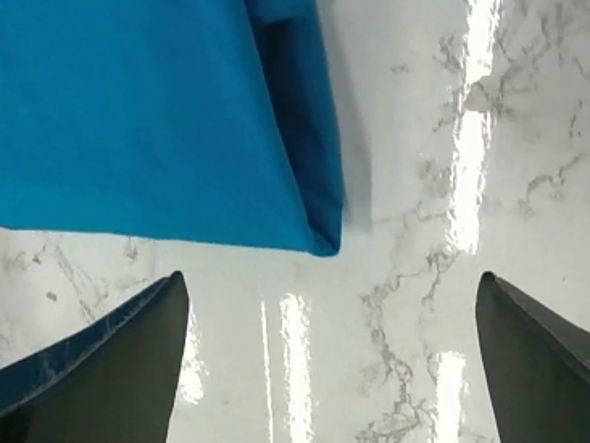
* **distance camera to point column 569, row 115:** 17 cm
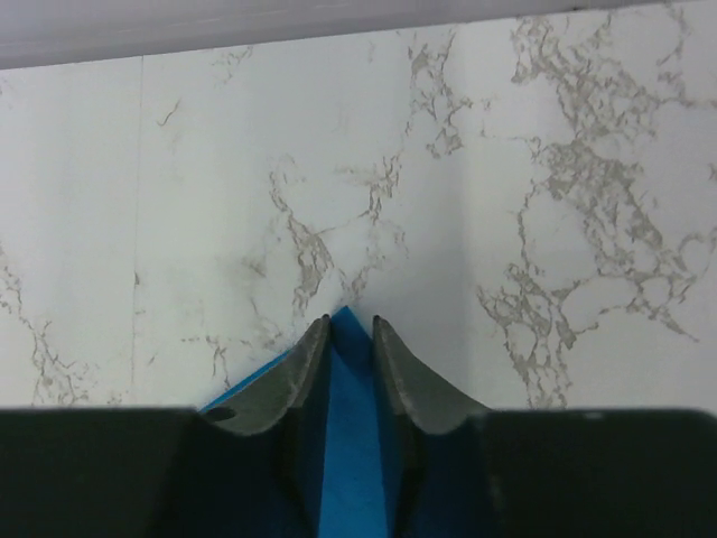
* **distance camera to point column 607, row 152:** 15 cm
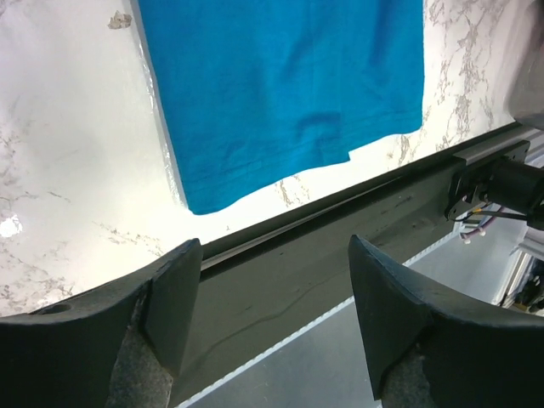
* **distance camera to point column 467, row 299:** 8 cm
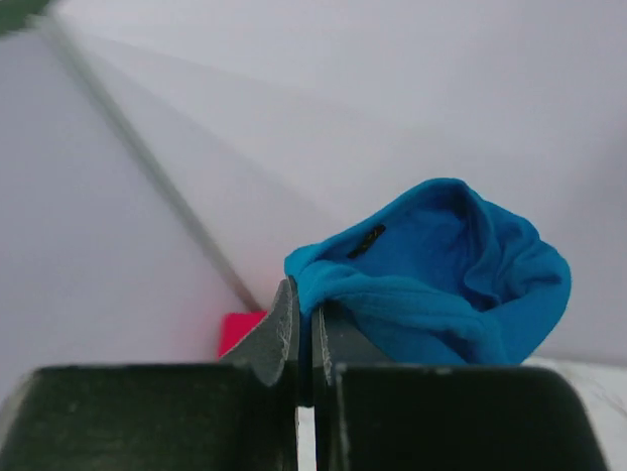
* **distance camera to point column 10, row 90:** 74 cm
